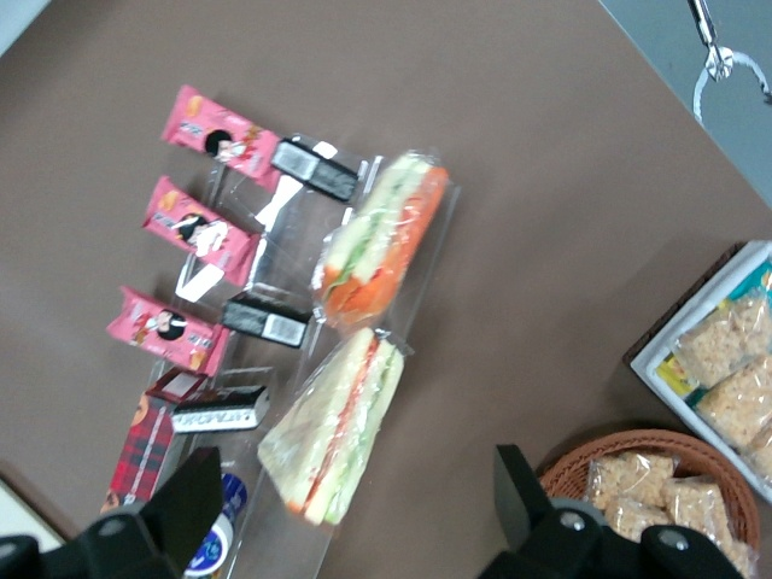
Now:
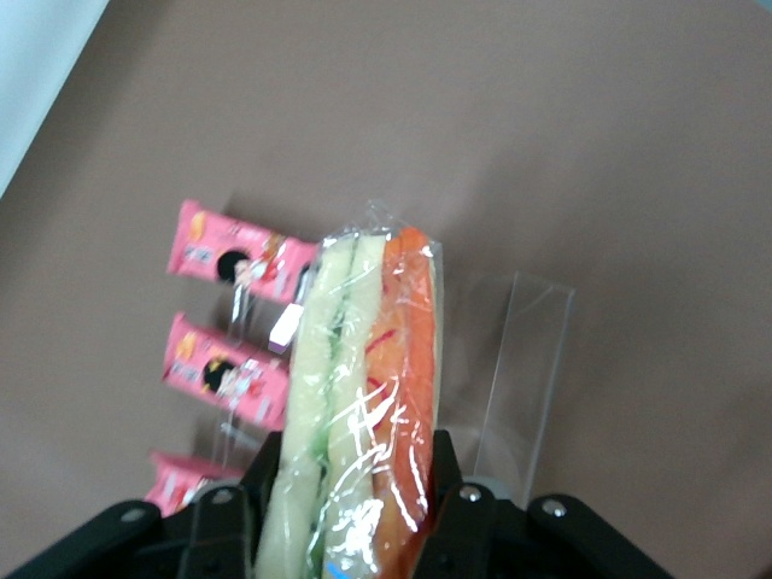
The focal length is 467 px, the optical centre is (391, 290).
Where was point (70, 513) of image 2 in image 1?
[30, 341]
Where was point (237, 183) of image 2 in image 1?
[224, 84]
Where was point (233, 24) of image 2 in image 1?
out of view
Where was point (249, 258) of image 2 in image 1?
[231, 139]
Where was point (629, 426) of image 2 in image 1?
[496, 324]
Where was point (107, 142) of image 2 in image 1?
[114, 26]
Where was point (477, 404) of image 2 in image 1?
hidden
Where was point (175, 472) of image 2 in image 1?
[142, 302]
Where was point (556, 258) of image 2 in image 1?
[464, 190]
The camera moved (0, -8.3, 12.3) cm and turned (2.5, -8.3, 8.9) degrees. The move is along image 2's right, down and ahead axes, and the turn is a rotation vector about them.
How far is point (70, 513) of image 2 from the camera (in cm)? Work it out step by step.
Match in image 1: (30, 341)
Lens distortion: small
With the camera's turn undone = (30, 341) rotated by (-2.5, 8.3, -8.9) degrees = (138, 402)
Shift in y = 402 - 513 = -111 px
Pixels from centre = 402 - 290 = 112 px
Depth = (focal length × move down - pixels from centre × move ahead) / shift = (467 × (-8.3) - 112 × 12.3) / (-111) = (-3876.1 - 1377.6) / (-111) = -5253.7 / (-111) = 47.3 cm
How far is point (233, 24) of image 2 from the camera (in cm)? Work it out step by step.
Match in image 1: out of view, so can't triangulate
Depth by eye ≈ 40.6 cm
